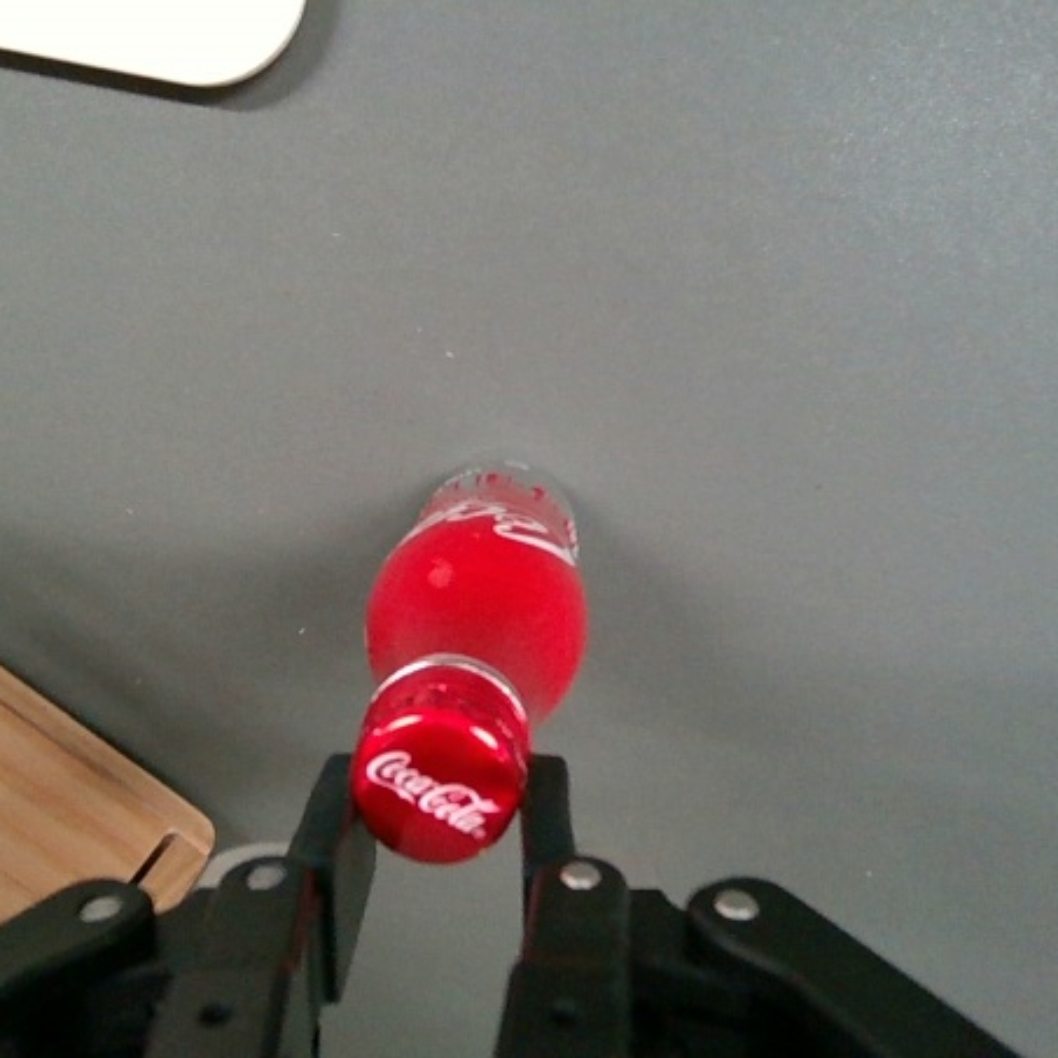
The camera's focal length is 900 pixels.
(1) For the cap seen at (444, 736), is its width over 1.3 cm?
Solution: Yes.
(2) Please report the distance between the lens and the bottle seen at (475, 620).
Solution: Around 18.6 cm.
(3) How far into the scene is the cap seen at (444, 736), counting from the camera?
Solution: 14.0 cm.
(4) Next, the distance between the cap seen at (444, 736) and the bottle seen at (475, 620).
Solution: 4.8 cm
